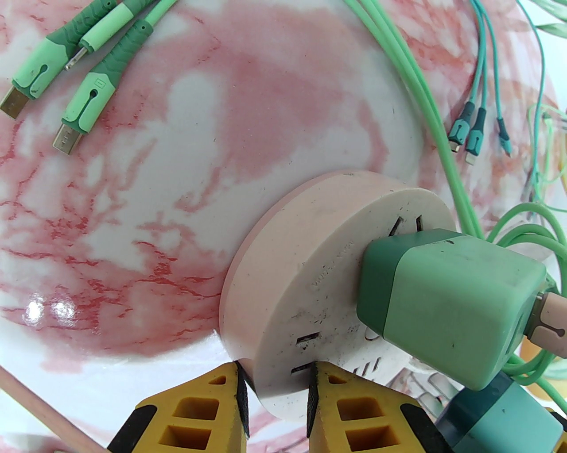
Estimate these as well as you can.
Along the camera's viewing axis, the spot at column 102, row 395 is 8.5 centimeters out.
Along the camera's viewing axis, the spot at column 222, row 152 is 8.2 centimeters out.
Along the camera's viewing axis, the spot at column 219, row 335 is 10.2 centimeters out.
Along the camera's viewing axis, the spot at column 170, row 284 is 8.7 centimeters out.
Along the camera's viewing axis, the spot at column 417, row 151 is 12.2 centimeters out.
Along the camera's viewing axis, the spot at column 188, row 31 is 6.4 centimeters out.
